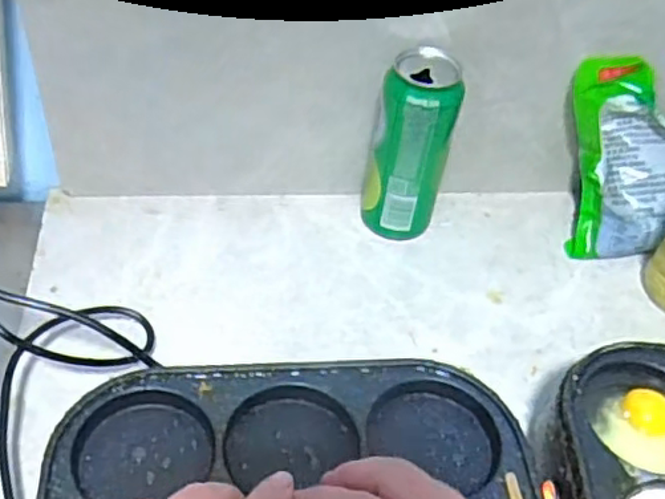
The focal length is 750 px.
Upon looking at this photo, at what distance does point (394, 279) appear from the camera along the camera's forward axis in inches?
26.31

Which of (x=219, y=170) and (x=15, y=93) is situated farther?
(x=219, y=170)

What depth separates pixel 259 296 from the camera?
24.81 inches

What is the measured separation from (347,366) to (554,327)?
23.1 cm

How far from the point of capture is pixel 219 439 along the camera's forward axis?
18.05 inches

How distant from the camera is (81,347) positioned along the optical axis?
0.578 meters

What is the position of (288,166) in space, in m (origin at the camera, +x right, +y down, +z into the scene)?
(-0.040, -0.076, 0.686)

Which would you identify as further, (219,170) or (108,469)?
(219,170)

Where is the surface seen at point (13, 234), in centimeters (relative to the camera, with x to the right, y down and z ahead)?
(-28.5, -1.4, 66.1)

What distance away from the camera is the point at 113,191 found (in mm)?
702

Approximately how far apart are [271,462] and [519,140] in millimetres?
382

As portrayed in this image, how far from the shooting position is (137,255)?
0.645 meters

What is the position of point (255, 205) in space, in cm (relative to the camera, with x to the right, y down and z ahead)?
(-7.3, -4.2, 70.4)

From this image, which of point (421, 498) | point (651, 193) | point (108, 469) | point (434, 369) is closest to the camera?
point (421, 498)

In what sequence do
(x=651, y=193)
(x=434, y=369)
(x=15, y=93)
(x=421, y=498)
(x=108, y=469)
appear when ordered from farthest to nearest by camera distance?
(x=651, y=193)
(x=15, y=93)
(x=434, y=369)
(x=108, y=469)
(x=421, y=498)

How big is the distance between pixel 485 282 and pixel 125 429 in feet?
1.137

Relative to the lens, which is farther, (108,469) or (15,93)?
(15,93)

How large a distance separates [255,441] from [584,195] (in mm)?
425

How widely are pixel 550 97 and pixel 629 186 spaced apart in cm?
11.2

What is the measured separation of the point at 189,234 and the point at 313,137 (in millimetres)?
141

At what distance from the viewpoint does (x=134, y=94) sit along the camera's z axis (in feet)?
2.058

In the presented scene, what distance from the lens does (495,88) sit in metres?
0.661

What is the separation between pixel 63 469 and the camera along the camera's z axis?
17.04 inches
